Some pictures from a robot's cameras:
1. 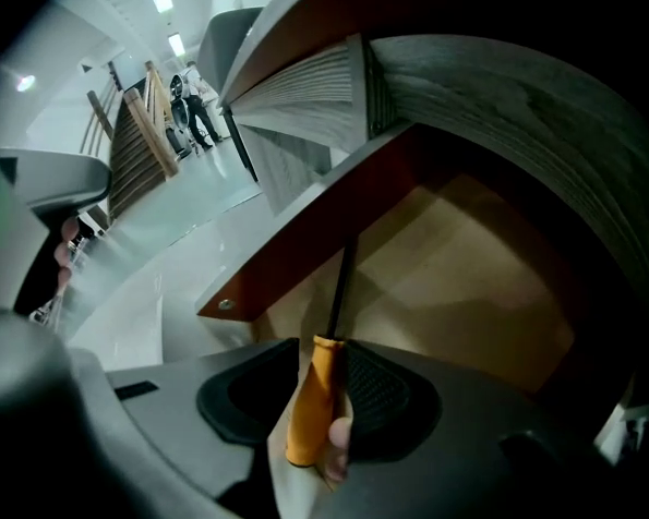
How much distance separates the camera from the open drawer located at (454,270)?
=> about 3 inches
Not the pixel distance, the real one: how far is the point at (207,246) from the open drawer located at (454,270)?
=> about 32 inches
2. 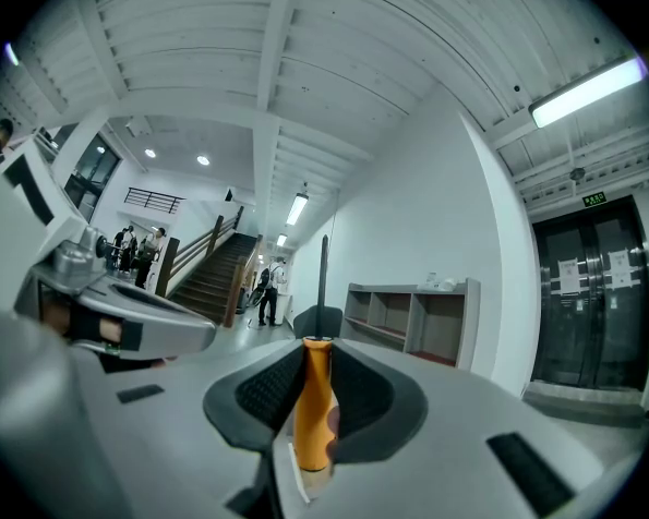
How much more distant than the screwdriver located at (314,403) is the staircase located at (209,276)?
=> about 127 inches
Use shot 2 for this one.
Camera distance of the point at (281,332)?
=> about 119 inches
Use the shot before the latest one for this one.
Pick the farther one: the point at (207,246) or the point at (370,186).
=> the point at (207,246)
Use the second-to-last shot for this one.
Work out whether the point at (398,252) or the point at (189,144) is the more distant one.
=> the point at (189,144)
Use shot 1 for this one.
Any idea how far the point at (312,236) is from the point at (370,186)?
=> about 2 inches
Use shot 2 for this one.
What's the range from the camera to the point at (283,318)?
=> about 144 inches
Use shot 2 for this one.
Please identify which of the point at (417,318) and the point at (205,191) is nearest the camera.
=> the point at (417,318)
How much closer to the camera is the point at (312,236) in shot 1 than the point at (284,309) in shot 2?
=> 141 inches
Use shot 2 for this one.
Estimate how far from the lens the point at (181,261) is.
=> about 106 inches
